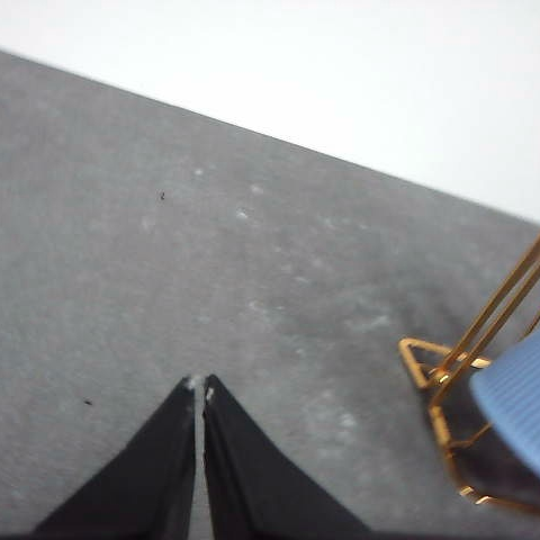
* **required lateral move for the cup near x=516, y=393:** Right.
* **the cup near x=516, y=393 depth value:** 26.5 centimeters.
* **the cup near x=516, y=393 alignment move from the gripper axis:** Right 16.2 centimeters and down 8.1 centimeters.
